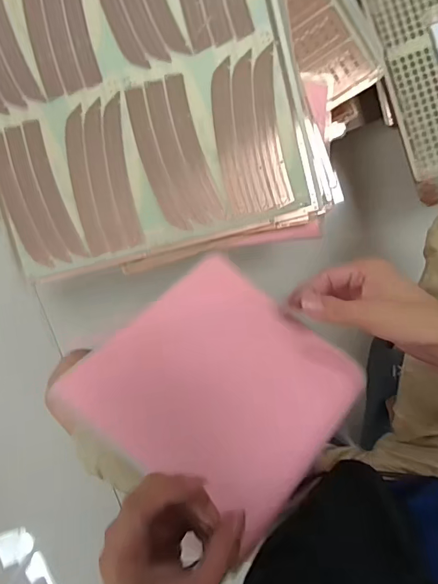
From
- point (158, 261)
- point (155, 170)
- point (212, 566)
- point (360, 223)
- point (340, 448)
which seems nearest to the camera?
point (212, 566)

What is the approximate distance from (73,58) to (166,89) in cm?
10.6

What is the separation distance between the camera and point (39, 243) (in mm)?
467

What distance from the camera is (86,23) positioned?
43.5cm

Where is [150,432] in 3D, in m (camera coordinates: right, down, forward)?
(-0.063, 0.129, 0.383)

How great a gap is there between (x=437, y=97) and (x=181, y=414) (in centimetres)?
48.7

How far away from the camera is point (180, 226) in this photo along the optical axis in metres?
0.449

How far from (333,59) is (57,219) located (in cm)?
36.3

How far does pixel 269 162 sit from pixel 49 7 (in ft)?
0.918

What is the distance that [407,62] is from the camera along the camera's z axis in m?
0.519

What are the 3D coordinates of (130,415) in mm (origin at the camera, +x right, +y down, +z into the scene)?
(-80, 111, 379)

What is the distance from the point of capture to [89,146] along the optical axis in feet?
1.480

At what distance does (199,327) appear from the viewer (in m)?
0.414

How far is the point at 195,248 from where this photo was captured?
0.478 m

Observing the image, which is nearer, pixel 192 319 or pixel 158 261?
pixel 192 319

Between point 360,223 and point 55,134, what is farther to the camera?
point 360,223

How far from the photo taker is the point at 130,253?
46.5cm

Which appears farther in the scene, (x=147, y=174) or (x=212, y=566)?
(x=147, y=174)

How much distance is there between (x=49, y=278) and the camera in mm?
474

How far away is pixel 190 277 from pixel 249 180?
119 millimetres

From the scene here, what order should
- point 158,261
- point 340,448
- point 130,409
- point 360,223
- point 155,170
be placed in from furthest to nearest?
point 360,223, point 340,448, point 158,261, point 155,170, point 130,409

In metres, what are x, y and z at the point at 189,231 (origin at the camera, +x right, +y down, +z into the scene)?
(-0.032, -0.065, 0.449)

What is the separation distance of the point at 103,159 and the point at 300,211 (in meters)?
0.218
